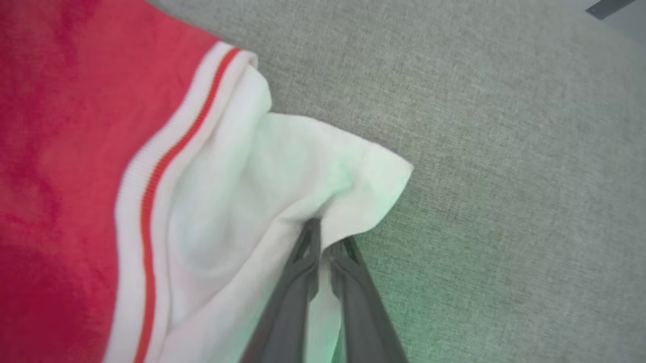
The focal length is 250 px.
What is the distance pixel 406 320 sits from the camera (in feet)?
0.342

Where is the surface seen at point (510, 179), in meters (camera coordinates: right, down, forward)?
(0.083, -0.010, 0.108)

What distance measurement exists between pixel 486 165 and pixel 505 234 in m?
0.031

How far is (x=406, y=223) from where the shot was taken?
10.4 centimetres

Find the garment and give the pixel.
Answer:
[60,151]

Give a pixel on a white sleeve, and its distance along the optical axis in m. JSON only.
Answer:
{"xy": [282, 166], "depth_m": 0.093}

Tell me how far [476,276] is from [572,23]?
0.443ft

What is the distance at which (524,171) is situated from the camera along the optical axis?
0.358 feet

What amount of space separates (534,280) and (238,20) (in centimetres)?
17.0

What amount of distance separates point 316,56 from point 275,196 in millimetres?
60

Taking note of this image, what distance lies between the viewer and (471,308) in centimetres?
10.7

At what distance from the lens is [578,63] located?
0.376 ft

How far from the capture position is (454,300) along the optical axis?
0.106m

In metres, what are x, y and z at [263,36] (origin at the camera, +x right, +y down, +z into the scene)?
(-0.024, -0.067, 0.101)

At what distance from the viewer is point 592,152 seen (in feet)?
0.372

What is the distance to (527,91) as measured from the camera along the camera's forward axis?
0.111 m
